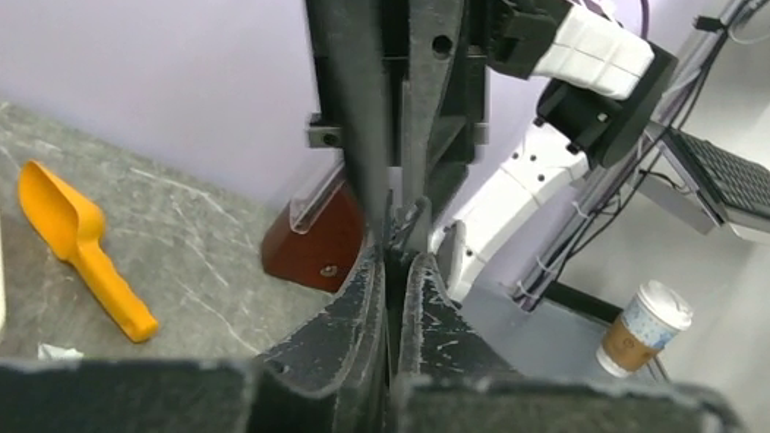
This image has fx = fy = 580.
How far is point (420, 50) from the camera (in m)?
0.196
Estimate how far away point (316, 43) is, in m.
0.223
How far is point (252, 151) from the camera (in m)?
0.820
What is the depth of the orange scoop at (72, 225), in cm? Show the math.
Real size ~ 21.4 cm
Edge pixels: (22, 169), (156, 320)
Size in the image = sqrt((156 - 22)**2 + (320 - 169)**2) = 202 px
Depth = focal length * real size / size in the image = 580 * 21.4 / 202 = 61.4 cm
